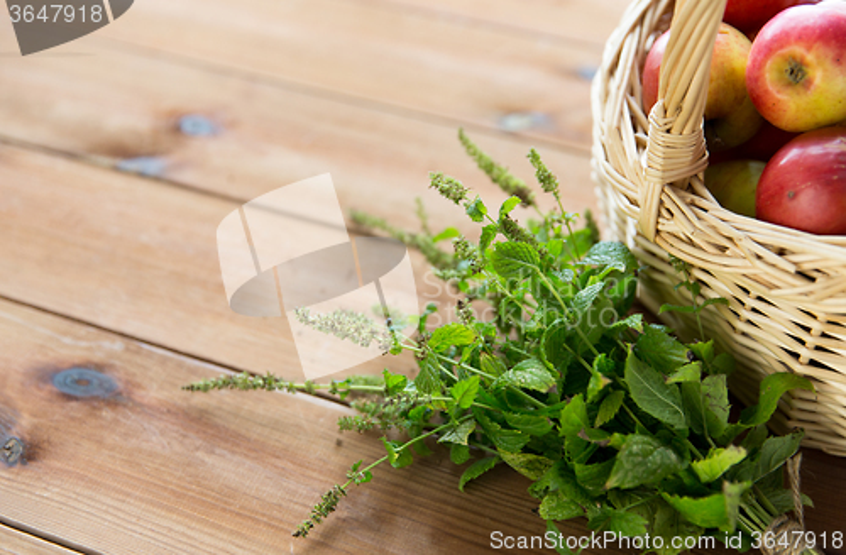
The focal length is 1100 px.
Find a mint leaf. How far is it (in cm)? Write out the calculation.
Position in the image: (711, 506)
Opposite edges: (674, 508), (738, 505)
Apparent size = sqrt((738 - 674)^2 + (508 - 505)^2) = 64 px
Real size: about 3.0 cm
Distance from the camera = focal length * real size / apparent size = 1100 * 3.0 / 64 = 51.6 cm
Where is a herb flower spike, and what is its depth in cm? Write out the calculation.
Position in the image: (347, 327)
Opposite edges: (295, 312), (390, 339)
Apparent size = sqrt((390 - 295)^2 + (339 - 312)^2) = 99 px
Real size: about 5.1 cm
Distance from the camera = focal length * real size / apparent size = 1100 * 5.1 / 99 = 56.7 cm
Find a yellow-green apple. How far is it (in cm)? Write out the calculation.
Position in the image: (719, 88)
Opposite edges: (665, 32), (753, 134)
Apparent size = sqrt((753 - 665)^2 + (134 - 32)^2) = 135 px
Real size: about 7.5 cm
Distance from the camera = focal length * real size / apparent size = 1100 * 7.5 / 135 = 61.1 cm
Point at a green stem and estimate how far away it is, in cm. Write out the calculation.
Position in the image: (405, 447)
Opposite edges: (340, 486), (471, 415)
Apparent size = sqrt((471 - 340)^2 + (486 - 415)^2) = 149 px
Real size: about 7.8 cm
Distance from the camera = focal length * real size / apparent size = 1100 * 7.8 / 149 = 57.6 cm
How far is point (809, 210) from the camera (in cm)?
55.3
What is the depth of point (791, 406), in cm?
59.5
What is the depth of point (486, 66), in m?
0.912
